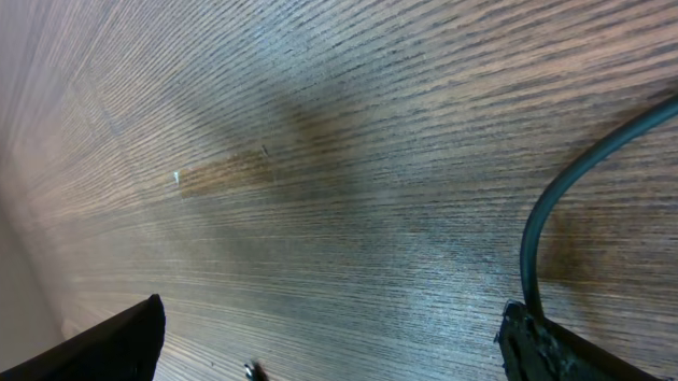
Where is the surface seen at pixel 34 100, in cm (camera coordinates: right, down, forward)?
(-29.7, -8.8, 33.4)

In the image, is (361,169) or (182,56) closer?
(361,169)

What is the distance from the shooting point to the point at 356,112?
123 millimetres

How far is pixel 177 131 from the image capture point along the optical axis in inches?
7.71

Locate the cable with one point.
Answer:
(553,192)

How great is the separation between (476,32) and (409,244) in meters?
0.072

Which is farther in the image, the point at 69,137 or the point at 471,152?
the point at 69,137

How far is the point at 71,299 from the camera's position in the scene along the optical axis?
533 mm

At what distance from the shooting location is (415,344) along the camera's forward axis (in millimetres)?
141

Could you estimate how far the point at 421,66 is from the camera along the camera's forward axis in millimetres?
105

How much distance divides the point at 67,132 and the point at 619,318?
0.394m

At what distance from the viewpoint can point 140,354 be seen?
0.082 metres

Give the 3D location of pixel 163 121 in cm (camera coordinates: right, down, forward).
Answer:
(-10.3, -4.1, 20.2)

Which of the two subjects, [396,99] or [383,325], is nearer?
[396,99]

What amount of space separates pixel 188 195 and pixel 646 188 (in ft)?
0.683

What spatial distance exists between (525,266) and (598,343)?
32 millimetres

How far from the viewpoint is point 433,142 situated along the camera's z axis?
11.0cm

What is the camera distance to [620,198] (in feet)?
0.283
